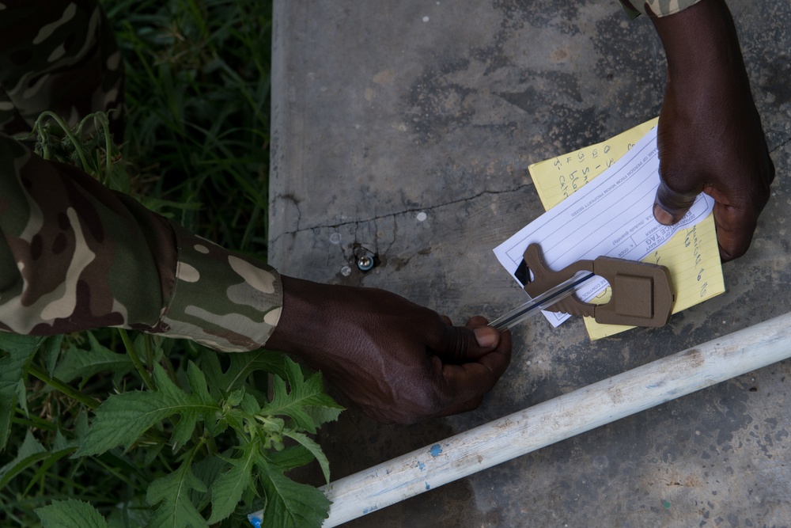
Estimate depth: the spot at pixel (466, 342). I'd estimate 0.684 m.
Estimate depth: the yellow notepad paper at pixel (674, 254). I'd estimate 0.691 m.
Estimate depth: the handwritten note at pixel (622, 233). I'd estimate 0.703 m.
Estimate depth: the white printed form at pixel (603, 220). I'd estimate 0.709 m.
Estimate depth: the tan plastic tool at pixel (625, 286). I'd estimate 0.678 m.
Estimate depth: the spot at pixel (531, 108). I'd estimate 0.756 m.
